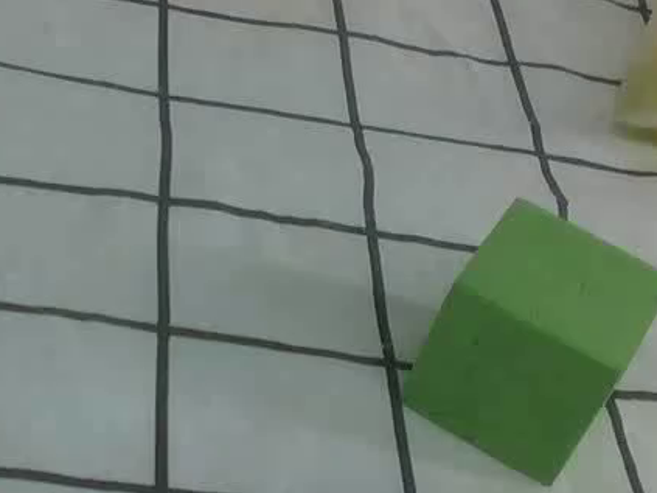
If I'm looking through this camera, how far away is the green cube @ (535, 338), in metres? Approximately 0.263 m.
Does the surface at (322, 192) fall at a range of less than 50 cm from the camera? Yes.
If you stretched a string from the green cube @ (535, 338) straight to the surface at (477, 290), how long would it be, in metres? Around 0.014 m.
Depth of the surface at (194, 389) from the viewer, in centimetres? Roughly 27.4 cm.
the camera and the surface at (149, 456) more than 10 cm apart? Yes.
